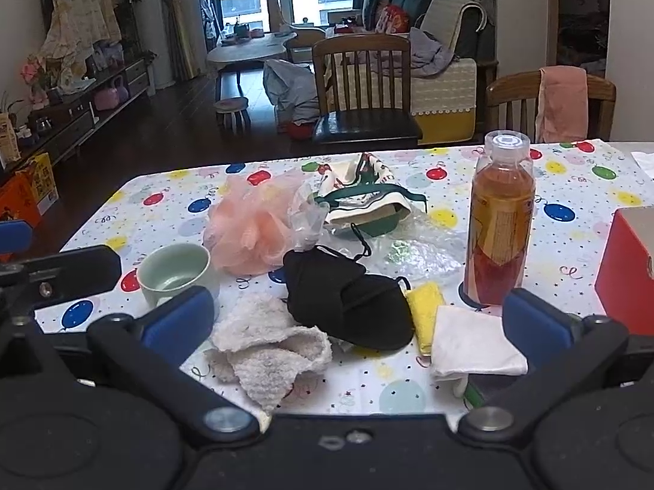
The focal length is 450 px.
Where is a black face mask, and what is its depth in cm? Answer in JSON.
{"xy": [350, 301], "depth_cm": 40.5}
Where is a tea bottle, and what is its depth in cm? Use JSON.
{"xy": [501, 223], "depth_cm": 39.2}
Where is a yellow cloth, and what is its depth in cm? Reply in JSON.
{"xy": [422, 309], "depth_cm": 41.3}
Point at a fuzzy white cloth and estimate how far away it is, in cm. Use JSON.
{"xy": [269, 351], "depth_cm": 36.0}
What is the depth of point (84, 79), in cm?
308.5
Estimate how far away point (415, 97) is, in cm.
201.8
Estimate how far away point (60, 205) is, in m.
2.219
